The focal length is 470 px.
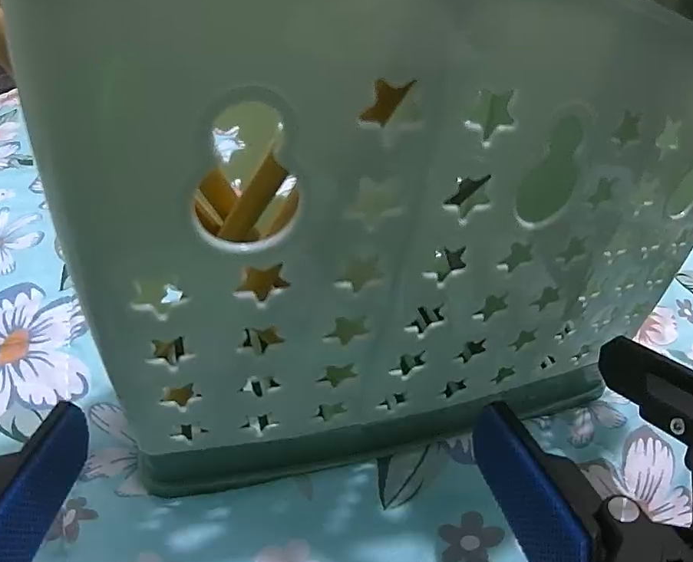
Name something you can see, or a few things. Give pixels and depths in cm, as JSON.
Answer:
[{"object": "green plastic utensil holder", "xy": [352, 162], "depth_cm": 7.0}]

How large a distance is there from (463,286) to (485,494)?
7.8 cm

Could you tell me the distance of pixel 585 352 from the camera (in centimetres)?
14.1

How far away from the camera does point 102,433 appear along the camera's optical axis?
0.434ft

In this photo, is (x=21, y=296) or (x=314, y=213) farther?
(x=21, y=296)

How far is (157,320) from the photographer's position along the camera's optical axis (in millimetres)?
80

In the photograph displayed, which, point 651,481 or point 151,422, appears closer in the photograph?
point 151,422

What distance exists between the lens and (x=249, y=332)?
0.089 meters

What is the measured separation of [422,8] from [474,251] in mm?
50

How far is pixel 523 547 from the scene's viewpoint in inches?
3.50

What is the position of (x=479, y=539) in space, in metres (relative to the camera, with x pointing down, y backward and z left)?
(0.076, -0.122, -0.042)

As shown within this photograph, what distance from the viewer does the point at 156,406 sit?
0.322ft

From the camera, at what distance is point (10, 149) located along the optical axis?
10.78 inches

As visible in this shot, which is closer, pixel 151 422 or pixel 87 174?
pixel 87 174

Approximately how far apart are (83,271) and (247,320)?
0.032 m

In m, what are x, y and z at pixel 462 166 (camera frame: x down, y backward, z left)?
(-0.019, -0.076, -0.020)

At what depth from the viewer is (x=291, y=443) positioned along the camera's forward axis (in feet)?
0.429
